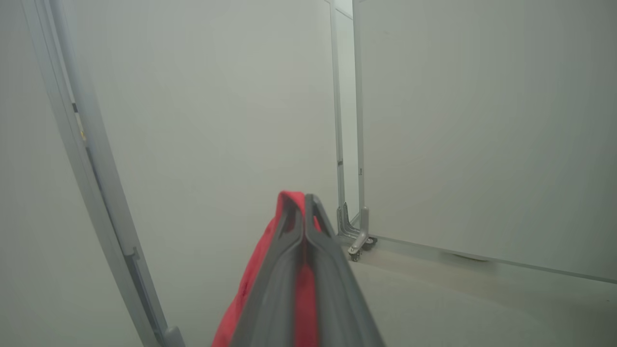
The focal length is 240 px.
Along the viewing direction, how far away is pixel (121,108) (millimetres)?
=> 481 mm.
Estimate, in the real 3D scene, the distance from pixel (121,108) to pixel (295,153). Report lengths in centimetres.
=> 59.9 cm.
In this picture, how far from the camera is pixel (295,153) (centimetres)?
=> 97.4 cm.
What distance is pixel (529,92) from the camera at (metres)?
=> 0.772 m.
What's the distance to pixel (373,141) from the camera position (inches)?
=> 43.4 in.
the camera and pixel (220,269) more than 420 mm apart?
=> Yes.
